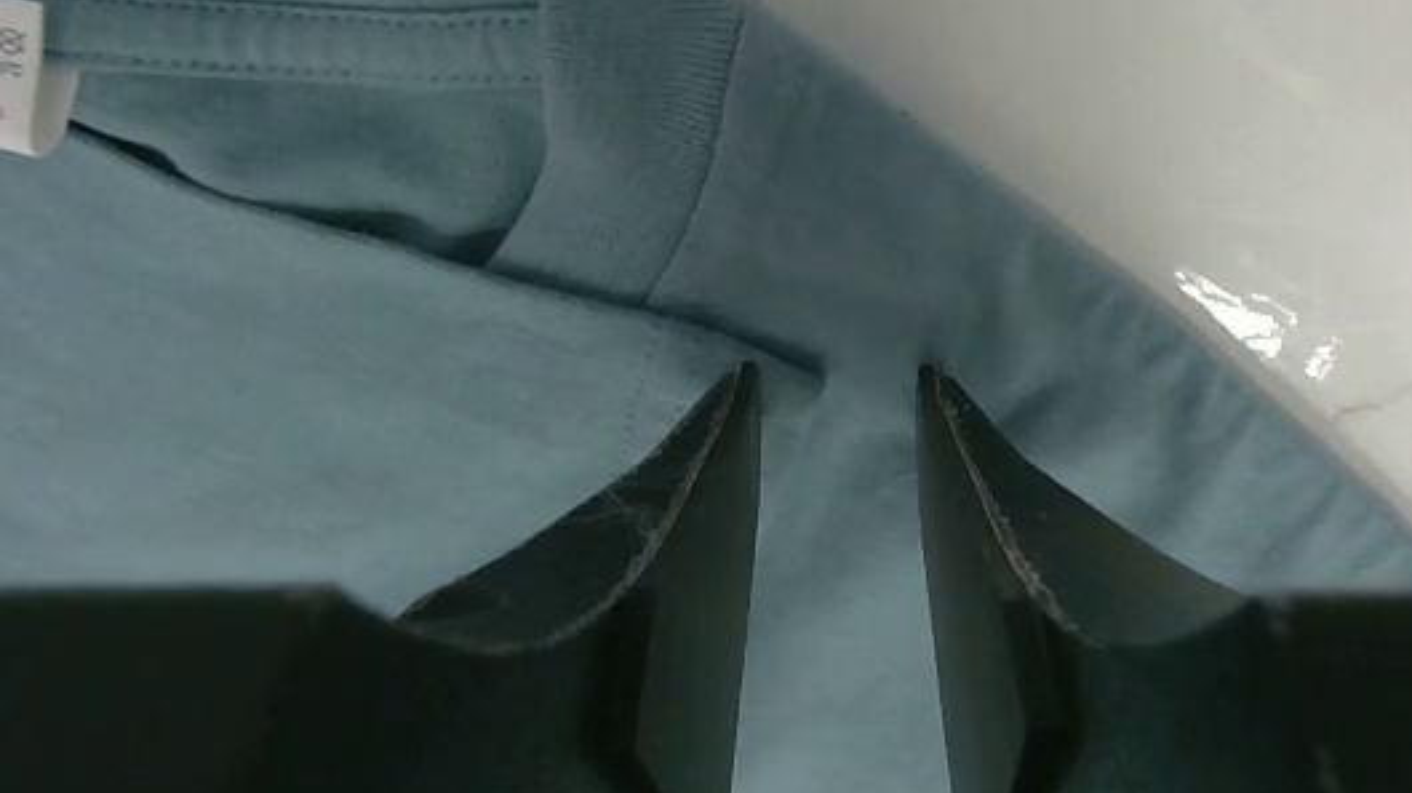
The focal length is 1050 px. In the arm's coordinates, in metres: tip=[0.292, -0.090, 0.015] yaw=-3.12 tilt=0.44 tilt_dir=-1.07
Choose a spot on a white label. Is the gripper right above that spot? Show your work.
White label: pixel (38, 92)
Spot straight below the gripper: (841, 384)
Error right in the image ≈ -0.102 m
Error up in the image ≈ 0.044 m
Image right, in the arm's axes = (cos(yaw), sin(yaw)) = (cos(-3.12), sin(-3.12)) = (-1.000, -0.022)
Image up, in the arm's axes = (-sin(yaw), cos(yaw)) = (0.022, -1.000)
Move = error right × image right + error up × image up = -0.102 × (-1.000, -0.022) + 0.044 × (0.022, -1.000) = (0.103, -0.042) m
Target = tip + move = (0.292, -0.090) + (0.103, -0.042) = (0.395, -0.132) m
Distance to move = √(0.103² + (-0.042)²) = 0.111 m
Lined up (within 0.02 m)? 0.111 ≥ 0.02, so no
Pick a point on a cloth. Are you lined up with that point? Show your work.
Cloth: pixel (436, 182)
Spot straight below the gripper: (841, 384)
Error right in the image ≈ -0.056 m
Error up in the image ≈ 0.028 m
Image right, in the arm's axes = (cos(yaw), sin(yaw)) = (cos(-3.12), sin(-3.12)) = (-1.000, -0.022)
Image up, in the arm's axes = (-sin(yaw), cos(yaw)) = (0.022, -1.000)
Move = error right × image right + error up × image up = -0.056 × (-1.000, -0.022) + 0.028 × (0.022, -1.000) = (0.057, -0.027) m
Target = tip + move = (0.292, -0.090) + (0.057, -0.027) = (0.349, -0.117) m
Distance to move = √(0.057² + (-0.027)²) = 0.063 m
Lined up (within 0.02 m)? 0.063 ≥ 0.02, so no
